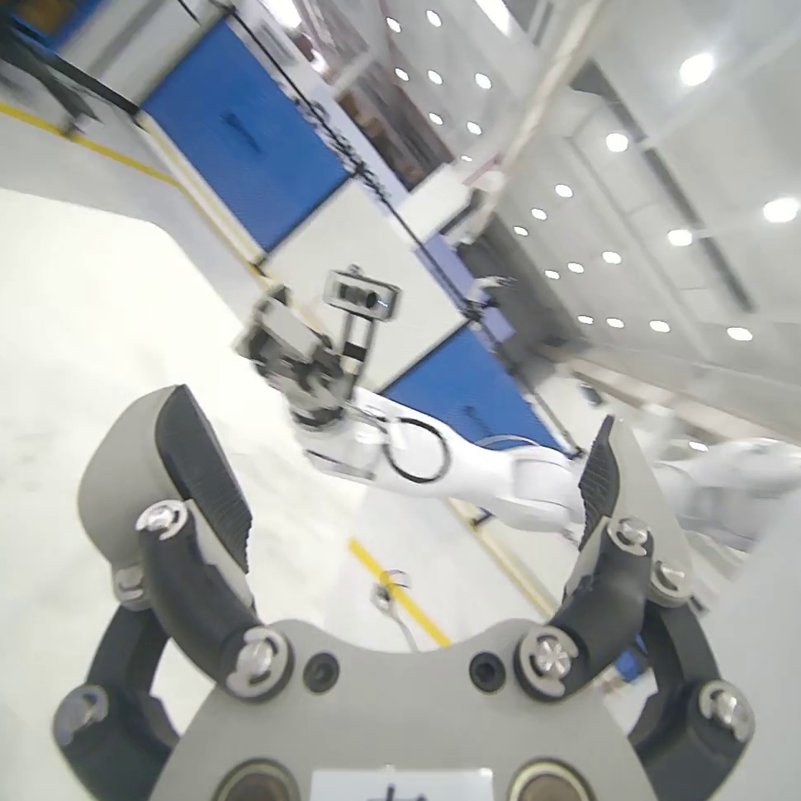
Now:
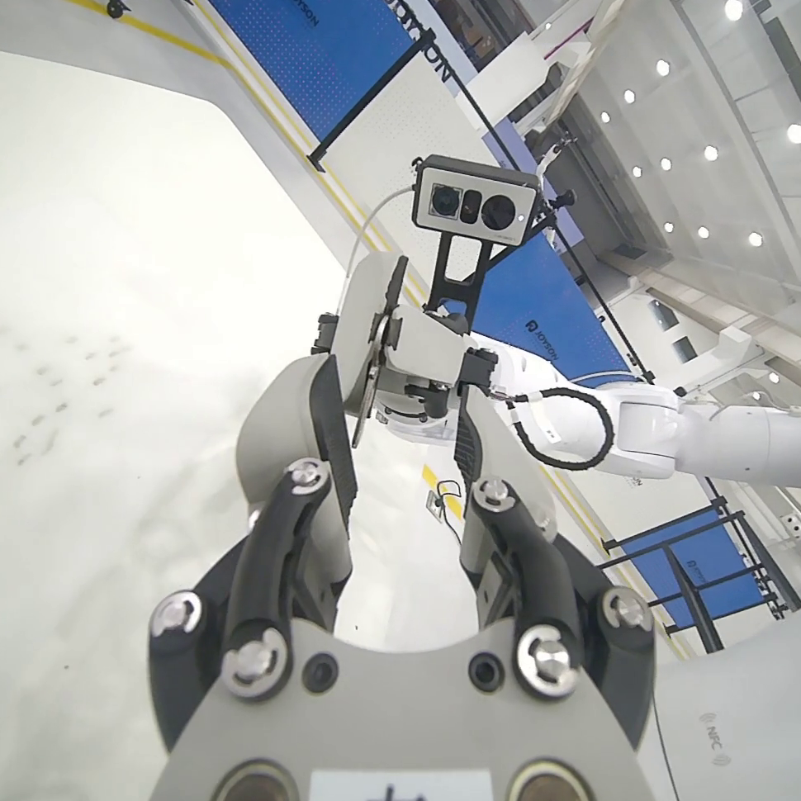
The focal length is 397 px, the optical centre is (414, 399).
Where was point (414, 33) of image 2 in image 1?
[348, 166]
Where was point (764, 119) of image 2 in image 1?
[651, 228]
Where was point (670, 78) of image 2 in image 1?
[571, 198]
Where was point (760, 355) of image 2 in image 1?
[682, 427]
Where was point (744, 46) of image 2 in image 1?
[627, 171]
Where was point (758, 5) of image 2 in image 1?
[637, 137]
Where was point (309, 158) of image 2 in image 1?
[253, 265]
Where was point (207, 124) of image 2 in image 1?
[150, 242]
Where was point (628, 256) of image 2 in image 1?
[554, 345]
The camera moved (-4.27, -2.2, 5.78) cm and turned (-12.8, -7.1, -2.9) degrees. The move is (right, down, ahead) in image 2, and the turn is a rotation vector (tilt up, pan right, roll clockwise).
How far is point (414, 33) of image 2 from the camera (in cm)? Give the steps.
Match in image 1: (348, 166)
Lens distortion: too large to triangulate
Depth by eye ≈ 225.5 cm
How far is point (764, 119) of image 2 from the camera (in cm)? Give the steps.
Match in image 1: (651, 228)
Lens distortion: too large to triangulate
Depth by eye ≈ 393.1 cm
